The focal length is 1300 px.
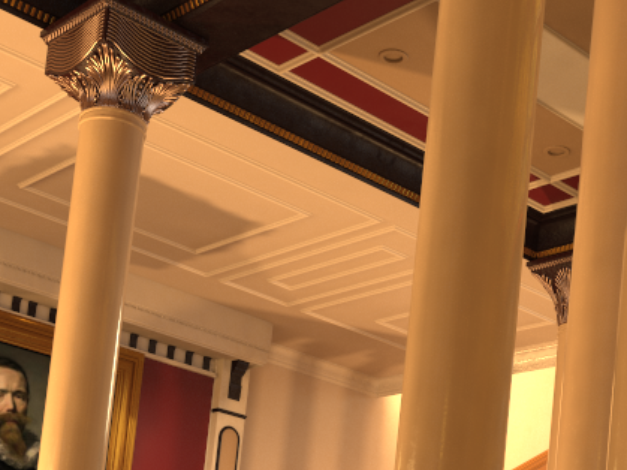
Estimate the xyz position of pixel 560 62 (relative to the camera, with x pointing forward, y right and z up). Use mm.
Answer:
(8164, 1425, 969)

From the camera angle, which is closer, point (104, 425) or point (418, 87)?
point (104, 425)

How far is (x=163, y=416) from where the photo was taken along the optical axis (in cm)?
1314

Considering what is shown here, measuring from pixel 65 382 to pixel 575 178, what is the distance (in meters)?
4.33

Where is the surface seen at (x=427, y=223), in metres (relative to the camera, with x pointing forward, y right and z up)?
(4.34, 0.36, 0.03)

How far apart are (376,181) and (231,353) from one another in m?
4.58

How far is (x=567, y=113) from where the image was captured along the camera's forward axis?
8.72m

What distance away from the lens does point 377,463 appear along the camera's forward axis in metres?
15.4

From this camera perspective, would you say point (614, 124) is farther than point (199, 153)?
No

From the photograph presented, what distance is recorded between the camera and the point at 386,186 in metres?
9.35

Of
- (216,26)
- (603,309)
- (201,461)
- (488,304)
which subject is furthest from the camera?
(201,461)

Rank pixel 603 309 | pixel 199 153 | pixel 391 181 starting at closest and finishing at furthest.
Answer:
pixel 603 309, pixel 391 181, pixel 199 153

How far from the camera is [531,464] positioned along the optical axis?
56.6 ft

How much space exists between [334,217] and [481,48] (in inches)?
259

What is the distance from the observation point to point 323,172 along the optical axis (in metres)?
10.2

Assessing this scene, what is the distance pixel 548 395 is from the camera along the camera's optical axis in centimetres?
1778

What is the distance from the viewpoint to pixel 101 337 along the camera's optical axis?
22.8ft

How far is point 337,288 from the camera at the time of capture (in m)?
12.6

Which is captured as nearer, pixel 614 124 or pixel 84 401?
pixel 614 124

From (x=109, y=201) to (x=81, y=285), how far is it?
1.58 ft

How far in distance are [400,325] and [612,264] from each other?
876 cm

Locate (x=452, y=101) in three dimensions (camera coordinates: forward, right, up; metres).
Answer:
(4.43, 0.44, 0.41)

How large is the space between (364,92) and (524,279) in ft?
12.4
